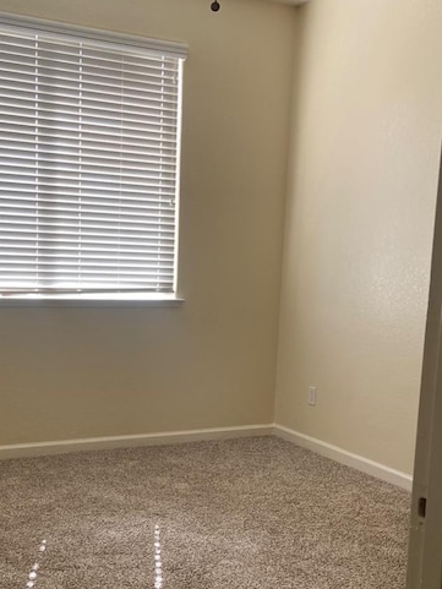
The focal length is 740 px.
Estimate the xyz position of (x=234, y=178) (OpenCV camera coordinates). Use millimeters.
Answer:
(79, -706, 4670)

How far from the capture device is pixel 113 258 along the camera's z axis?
435 centimetres

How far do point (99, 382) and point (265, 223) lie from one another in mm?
1475

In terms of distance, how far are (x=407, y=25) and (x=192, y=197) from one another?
4.83 ft

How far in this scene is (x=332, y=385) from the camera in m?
4.40

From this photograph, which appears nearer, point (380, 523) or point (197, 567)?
point (197, 567)

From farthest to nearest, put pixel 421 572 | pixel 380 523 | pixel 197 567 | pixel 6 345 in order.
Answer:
1. pixel 6 345
2. pixel 380 523
3. pixel 197 567
4. pixel 421 572

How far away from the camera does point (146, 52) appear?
4.35m

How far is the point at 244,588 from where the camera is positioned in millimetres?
2537

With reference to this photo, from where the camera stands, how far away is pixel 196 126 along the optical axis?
4.53 metres

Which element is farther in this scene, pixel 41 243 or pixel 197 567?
pixel 41 243

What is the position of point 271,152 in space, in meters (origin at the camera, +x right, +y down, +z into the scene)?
(0.31, -0.88, 4.79)

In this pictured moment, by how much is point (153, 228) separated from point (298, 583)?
246cm

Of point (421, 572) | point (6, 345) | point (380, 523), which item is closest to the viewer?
point (421, 572)

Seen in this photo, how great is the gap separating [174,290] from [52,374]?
2.99ft

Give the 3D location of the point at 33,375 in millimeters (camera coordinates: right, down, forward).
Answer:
(-1056, 455, 4089)

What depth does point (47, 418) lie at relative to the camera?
4.14 m

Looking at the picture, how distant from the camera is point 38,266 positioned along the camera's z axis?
413 cm

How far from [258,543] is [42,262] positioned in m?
2.04

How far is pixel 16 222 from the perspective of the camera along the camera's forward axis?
4.06 metres

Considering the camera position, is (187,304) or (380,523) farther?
(187,304)

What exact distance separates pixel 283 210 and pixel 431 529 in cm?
417

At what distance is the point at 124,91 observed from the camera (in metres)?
4.34
